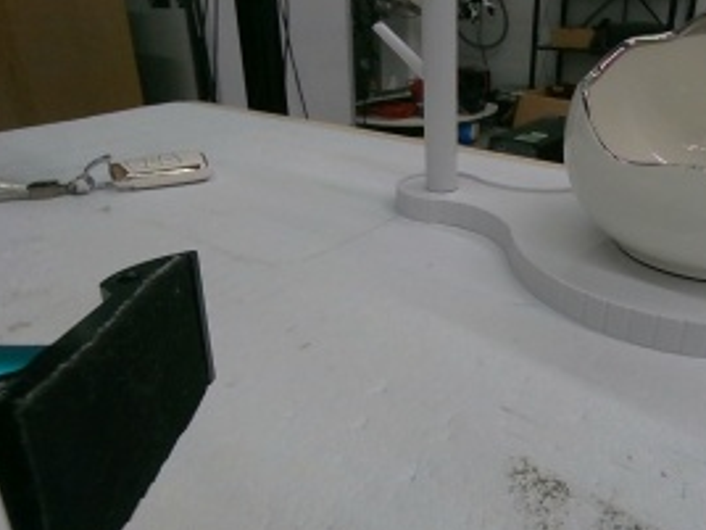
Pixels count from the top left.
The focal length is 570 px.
Query: Please identify which of the point at (414, 185) and the point at (219, 365) is nearest the camera.
(A) the point at (219, 365)
(B) the point at (414, 185)
Result: (A) the point at (219, 365)
Query: Need to know the nearer one: the fob near (162, 170) or the point at (275, 72).
(A) the fob near (162, 170)
(B) the point at (275, 72)
Result: (A) the fob near (162, 170)
Query: I wonder if the point at (507, 30) is further away from the camera than the point at (256, 301).
(A) Yes
(B) No
Result: (A) Yes
Query: Could you estimate how much farther the point at (77, 3) is from the camera than the point at (291, 394)?
(A) 498 millimetres
(B) 844 millimetres
(C) 1430 millimetres
Result: (C) 1430 millimetres
Query: What's the distance between the point at (507, 30) and the fob near (162, 170)?
(A) 2120 millimetres
(B) 3257 millimetres
Result: (B) 3257 millimetres
Query: Can you measure the point at (256, 301) to the point at (291, 394)?
(A) 297 millimetres
(B) 71 millimetres
(C) 35 millimetres
(D) 145 millimetres
Result: (B) 71 millimetres
